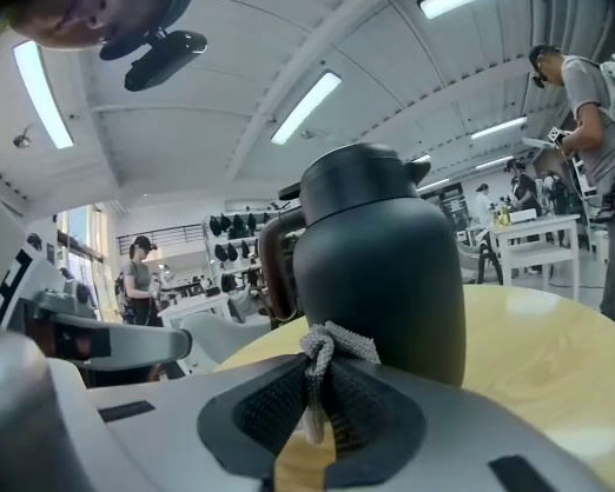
camera depth of the surface at <389, 166> (meters) = 0.11
line length the cloth at pixel <326, 344> to the kettle at pixel <377, 266> (meters) = 0.05
depth to the surface at <231, 226> (meters) = 2.60
the surface at <238, 358> camera range (meters) = 0.30
the surface at <231, 226>–the surface at <238, 358> distance (meters) = 2.57
sensor-to-cloth at pixel <326, 344> distance (meters) = 0.09
